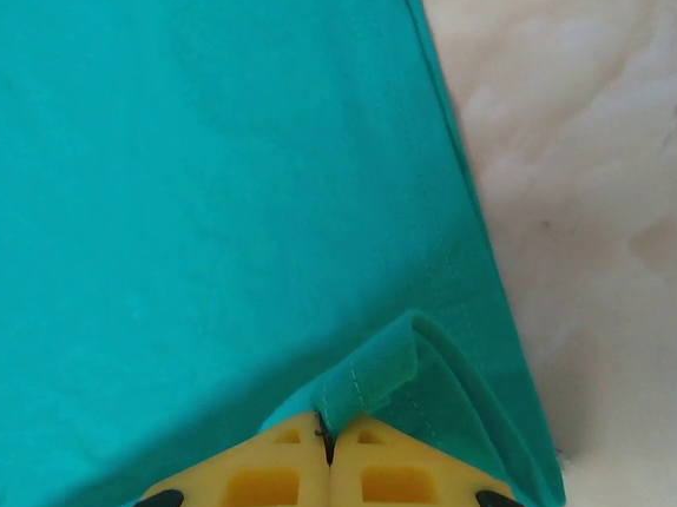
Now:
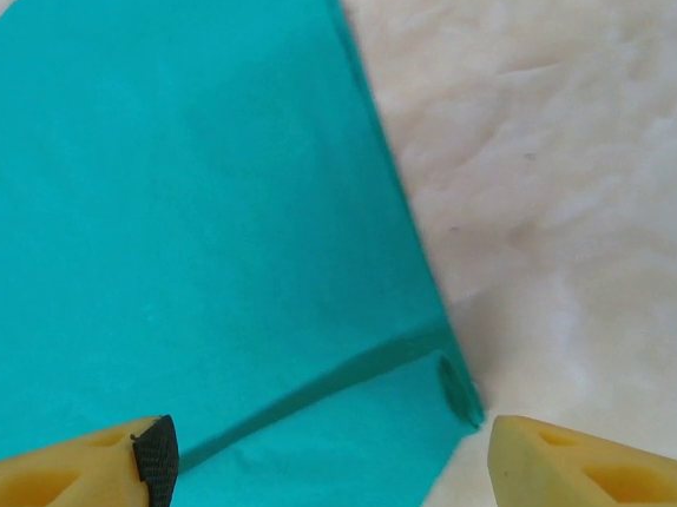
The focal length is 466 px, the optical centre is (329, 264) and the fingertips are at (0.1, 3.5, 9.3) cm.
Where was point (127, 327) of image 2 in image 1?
[111, 321]
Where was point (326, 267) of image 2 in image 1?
[352, 266]
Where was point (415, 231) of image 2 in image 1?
[484, 224]
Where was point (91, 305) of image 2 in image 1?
[71, 291]
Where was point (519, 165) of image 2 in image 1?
[661, 126]
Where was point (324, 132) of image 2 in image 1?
[354, 68]
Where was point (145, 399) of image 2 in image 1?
[134, 410]
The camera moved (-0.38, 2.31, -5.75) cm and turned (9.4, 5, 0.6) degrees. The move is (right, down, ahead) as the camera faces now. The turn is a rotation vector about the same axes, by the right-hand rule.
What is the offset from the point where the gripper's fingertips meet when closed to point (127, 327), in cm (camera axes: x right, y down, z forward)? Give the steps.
In image 1: (111, 321)
Lens distortion: small
With the camera's turn undone = (111, 321) rotated by (-9.4, -5, -0.6) degrees = (51, 408)
Shift in y = 408 - 327 = 81 px
Pixels from centre = 408 - 264 = 144 px
Depth = (focal length * move down - pixels from centre * move ahead) / shift = (466 * 2.31 - 144 * (-5.75)) / 81 = (1076.46 - (-828)) / 81 = 1904.46 / 81 = 23.5 cm
Right of the camera = (x - centre x) * depth / focal length = (127 - 329) * 23.5 / 466 = -10.2 cm
Down from the camera = (y - centre y) * depth / focal length = (327 - 264) * 23.5 / 466 = 3.2 cm
Offset = (right, down, depth) - fingertips = (-10.2, 3.2, 23.5) - (0.1, 3.5, 9.3) = (-10.3, -0.3, 14.2) cm
Would closing now pinch that exact spot? no
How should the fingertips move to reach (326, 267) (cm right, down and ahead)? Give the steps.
In image 1: (352, 266)
Lens distortion: small
With the camera's turn undone = (352, 266) rotated by (-9.4, -5, -0.6) degrees = (312, 343)
Shift in y = 343 - 267 = 76 px
Pixels from centre = 343 - 264 = 79 px
Depth = (focal length * move down - pixels from centre * move ahead) / shift = (466 * 2.31 - 79 * (-5.75)) / 76 = (1076.46 - (-454.25)) / 76 = 1530.71 / 76 = 20.1 cm
Right of the camera = (x - centre x) * depth / focal length = (326 - 329) * 20.1 / 466 = -0.1 cm
Down from the camera = (y - centre y) * depth / focal length = (267 - 264) * 20.1 / 466 = 0.1 cm
Offset = (right, down, depth) - fingertips = (-0.1, 0.1, 20.1) - (0.1, 3.5, 9.3) = (-0.2, -3.4, 10.8) cm
Would closing now pinch that exact spot? no
